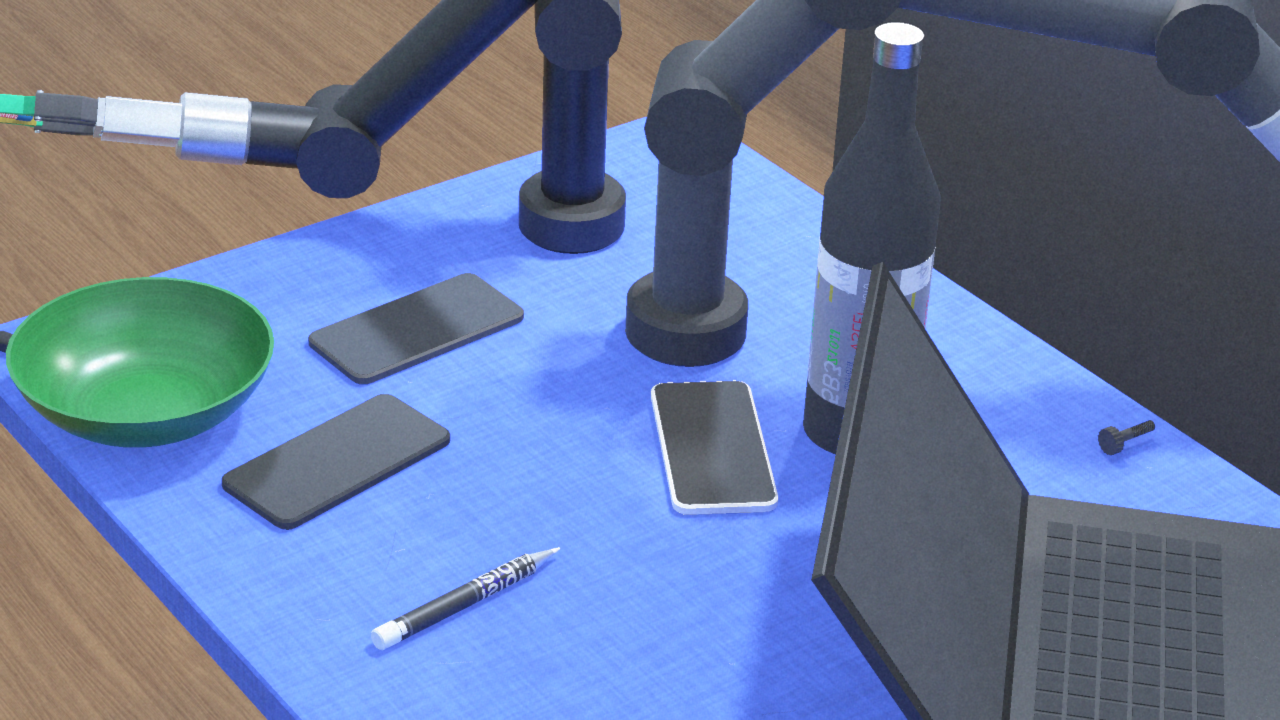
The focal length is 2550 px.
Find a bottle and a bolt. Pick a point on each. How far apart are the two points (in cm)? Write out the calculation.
Bottle: at (871, 227), depth ≈ 162.8 cm
Bolt: at (1117, 438), depth ≈ 173.2 cm
Difference across the image ≈ 22.4 cm
Depth difference = 173.2 - 162.8 = 10.4 cm
Distance = √(difference across the image² + depth difference²) = √(22.4² + 10.4²) = 24.7 cm
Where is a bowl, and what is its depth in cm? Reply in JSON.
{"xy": [140, 359], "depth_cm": 178.1}
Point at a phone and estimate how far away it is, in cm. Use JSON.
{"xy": [335, 461], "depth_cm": 168.9}
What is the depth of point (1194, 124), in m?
1.93
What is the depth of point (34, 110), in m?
1.83
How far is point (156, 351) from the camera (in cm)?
178.5
